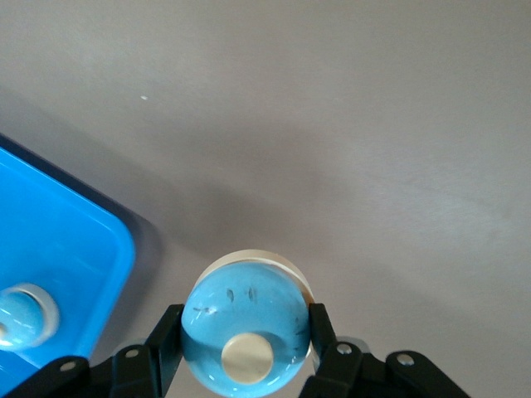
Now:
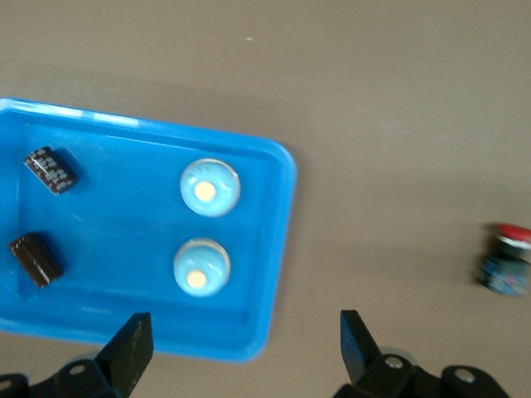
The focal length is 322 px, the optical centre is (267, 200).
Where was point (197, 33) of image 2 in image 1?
[94, 73]
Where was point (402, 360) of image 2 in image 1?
on the gripper
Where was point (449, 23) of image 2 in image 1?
[371, 157]
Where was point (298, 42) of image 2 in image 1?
[192, 118]
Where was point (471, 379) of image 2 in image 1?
on the gripper
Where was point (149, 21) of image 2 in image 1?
[52, 45]
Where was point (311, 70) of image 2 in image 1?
[197, 152]
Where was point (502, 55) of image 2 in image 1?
[425, 218]
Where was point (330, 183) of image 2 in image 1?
[182, 282]
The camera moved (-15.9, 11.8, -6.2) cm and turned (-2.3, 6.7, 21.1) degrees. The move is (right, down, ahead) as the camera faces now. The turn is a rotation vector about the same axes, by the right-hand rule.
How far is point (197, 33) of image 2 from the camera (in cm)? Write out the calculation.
Same point in image 1: (94, 73)
Lens distortion: small
With the camera's turn undone = (94, 73) rotated by (2.3, -6.7, -21.1) degrees = (-1, 132)
Shift in x = -1 - 197 = -198 px
Pixels from centre = -1 - 267 = -268 px
Depth = (focal length * move right - pixels from centre * move ahead) / shift = (322 * (-15.9) - (-268) * (-6.2)) / (-198) = (-5119.8 - 1661.6) / (-198) = -6781.4 / (-198) = 34.2 cm
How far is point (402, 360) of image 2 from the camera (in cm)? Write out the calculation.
Same point in image 1: it moves with the camera, so can't triangulate
Estimated depth ≈ 10.4 cm
